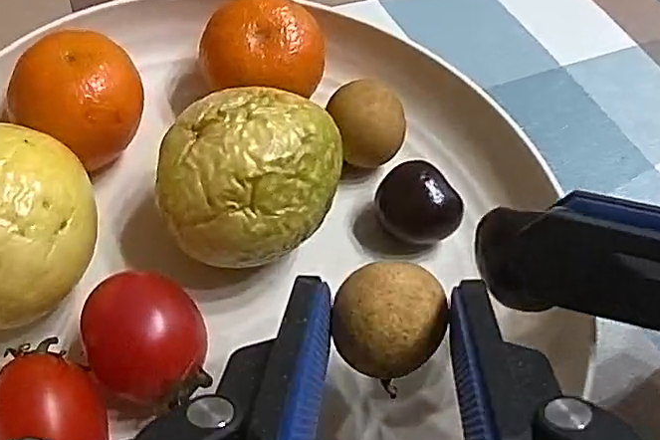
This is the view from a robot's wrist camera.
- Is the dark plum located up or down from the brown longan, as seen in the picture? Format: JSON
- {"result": "up"}
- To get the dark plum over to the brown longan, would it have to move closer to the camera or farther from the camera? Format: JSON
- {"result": "closer"}
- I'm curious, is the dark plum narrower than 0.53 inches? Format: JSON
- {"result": false}
